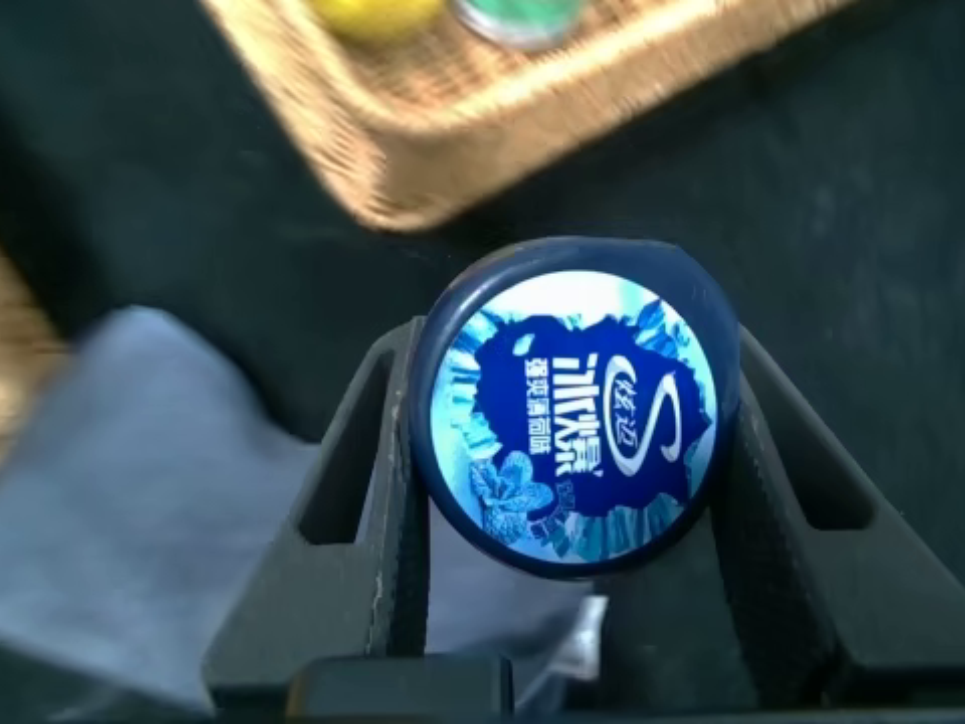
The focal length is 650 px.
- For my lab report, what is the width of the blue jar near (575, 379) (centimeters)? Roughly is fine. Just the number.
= 5
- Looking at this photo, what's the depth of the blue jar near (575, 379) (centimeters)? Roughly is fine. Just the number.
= 9
